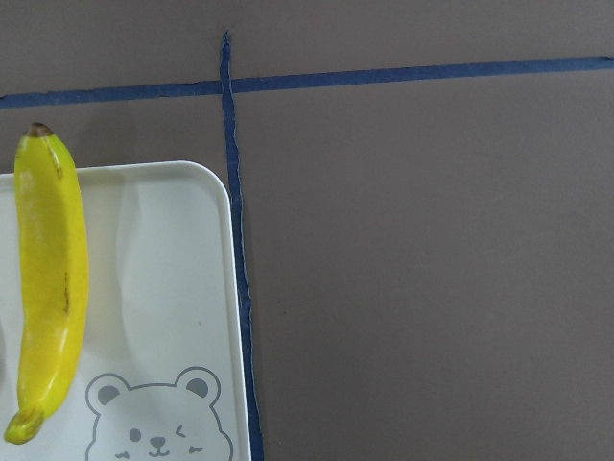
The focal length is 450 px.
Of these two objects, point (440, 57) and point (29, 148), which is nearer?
point (29, 148)

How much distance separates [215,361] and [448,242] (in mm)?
203

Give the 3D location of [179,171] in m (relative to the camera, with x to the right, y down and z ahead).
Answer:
(-0.094, -0.046, 0.330)

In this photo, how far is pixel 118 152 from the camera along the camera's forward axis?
13.15 inches

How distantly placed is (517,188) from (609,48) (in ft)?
0.42

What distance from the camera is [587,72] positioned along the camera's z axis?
343mm

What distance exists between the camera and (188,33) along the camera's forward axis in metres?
0.33

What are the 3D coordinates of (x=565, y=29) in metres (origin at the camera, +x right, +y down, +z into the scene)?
(0.198, -0.156, 0.340)

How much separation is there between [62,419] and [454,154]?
366 millimetres

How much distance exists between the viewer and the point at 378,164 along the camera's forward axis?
34.2 cm

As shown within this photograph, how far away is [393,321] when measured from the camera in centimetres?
35.1

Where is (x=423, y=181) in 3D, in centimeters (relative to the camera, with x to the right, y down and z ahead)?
(8.9, -3.9, 34.4)

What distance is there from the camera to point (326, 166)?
34.0 centimetres

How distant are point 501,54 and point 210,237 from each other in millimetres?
261

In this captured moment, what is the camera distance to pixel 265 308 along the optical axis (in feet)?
1.14

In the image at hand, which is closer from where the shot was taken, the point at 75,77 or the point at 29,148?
the point at 29,148

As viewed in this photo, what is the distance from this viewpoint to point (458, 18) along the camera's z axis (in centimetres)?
33.6

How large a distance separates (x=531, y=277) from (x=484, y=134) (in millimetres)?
118

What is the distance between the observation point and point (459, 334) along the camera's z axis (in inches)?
13.94

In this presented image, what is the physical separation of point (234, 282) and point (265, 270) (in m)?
0.03
